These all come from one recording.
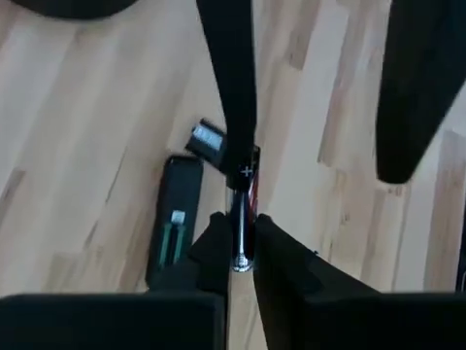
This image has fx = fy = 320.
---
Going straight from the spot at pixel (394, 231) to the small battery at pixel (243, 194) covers 38.3 cm.
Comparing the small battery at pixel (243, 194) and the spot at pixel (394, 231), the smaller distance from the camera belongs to the small battery at pixel (243, 194).
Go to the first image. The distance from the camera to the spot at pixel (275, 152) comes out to 38.4 cm.
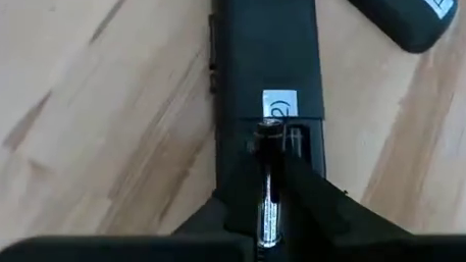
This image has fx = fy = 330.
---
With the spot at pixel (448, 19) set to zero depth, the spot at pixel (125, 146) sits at -2.3 cm.
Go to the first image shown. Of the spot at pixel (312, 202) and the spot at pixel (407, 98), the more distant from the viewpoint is the spot at pixel (312, 202).
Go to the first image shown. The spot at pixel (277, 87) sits 40.3 cm from the camera.
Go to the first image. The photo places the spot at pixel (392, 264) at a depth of 40.4 cm.
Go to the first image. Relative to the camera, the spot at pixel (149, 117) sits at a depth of 34.4 cm.
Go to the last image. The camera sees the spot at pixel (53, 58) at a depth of 12.4 cm.
